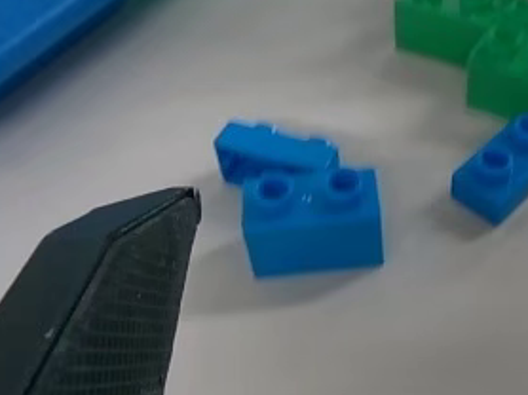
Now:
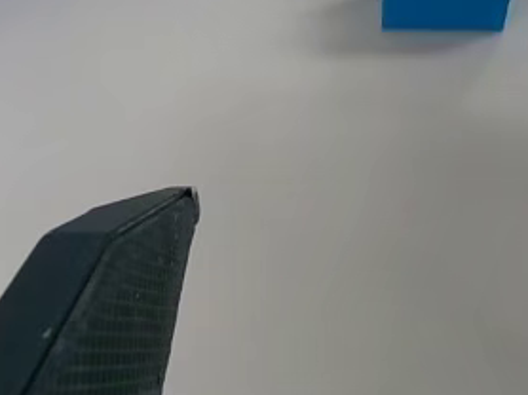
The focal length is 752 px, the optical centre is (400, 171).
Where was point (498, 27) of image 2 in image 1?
[379, 261]
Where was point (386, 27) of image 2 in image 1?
[259, 276]
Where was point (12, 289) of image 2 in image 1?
on the gripper
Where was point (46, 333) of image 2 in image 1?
on the gripper
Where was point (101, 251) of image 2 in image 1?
on the gripper
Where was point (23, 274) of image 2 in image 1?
on the gripper
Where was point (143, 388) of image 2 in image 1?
on the gripper
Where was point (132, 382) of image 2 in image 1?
on the gripper
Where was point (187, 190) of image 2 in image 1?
on the gripper
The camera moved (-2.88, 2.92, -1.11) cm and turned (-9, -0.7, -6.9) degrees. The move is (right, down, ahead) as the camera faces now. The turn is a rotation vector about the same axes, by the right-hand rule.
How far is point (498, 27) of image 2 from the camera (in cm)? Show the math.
In image 1: (379, 261)
Lens distortion: small
Without the rotation = (379, 261) rotated by (9, 0.7, 6.9) degrees = (385, 140)
Parallax in x = 385 - 498 = -113 px
Pixels from centre = 385 - 400 = -15 px
Depth = (focal length * move right - pixels from centre * move ahead) / parallax = (752 * (-2.88) - (-15) * (-1.11)) / (-113) = (-2165.76 - 16.65) / (-113) = -2182.41 / (-113) = 19.3 cm
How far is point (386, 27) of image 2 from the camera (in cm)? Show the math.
In image 1: (259, 276)
Lens distortion: small
Without the rotation = (259, 276) rotated by (9, 0.7, 6.9) degrees = (265, 140)
Parallax in x = 265 - 386 = -121 px
Pixels from centre = 265 - 400 = -135 px
Depth = (focal length * move right - pixels from centre * move ahead) / parallax = (752 * (-2.88) - (-135) * (-1.11)) / (-121) = (-2165.76 - 149.85) / (-121) = -2315.61 / (-121) = 19.1 cm
